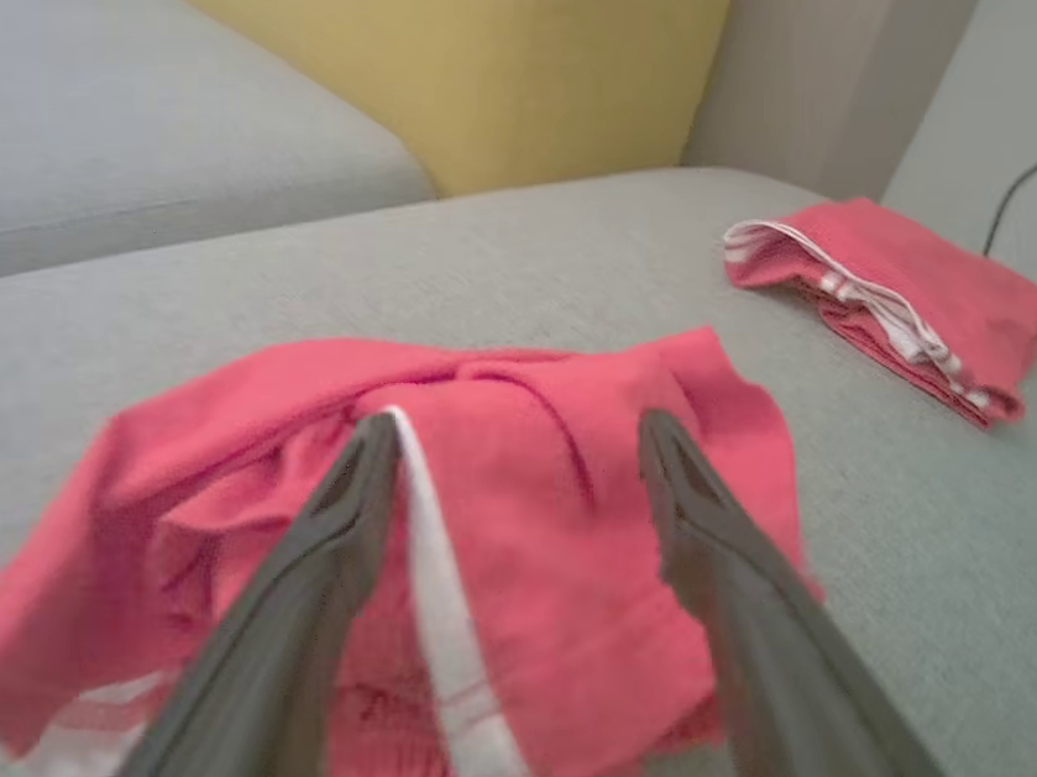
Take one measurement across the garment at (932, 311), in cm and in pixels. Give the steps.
Real span ≈ 16.6 cm
Edge pixels: (774, 220), (1029, 367)
Apparent span = √((1029 - 774)² + (367 - 220)²) = 294 px
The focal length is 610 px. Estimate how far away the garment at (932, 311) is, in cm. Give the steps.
Depth = focal length × real span / apparent span = 610 × 16.6 / 294 = 34.4 cm
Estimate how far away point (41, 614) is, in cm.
10.3
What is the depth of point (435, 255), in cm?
35.2
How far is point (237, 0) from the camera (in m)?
0.98
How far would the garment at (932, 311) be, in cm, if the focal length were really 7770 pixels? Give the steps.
Depth = focal length × real span / apparent span = 7770 × 16.6 / 294 = 438.7 cm
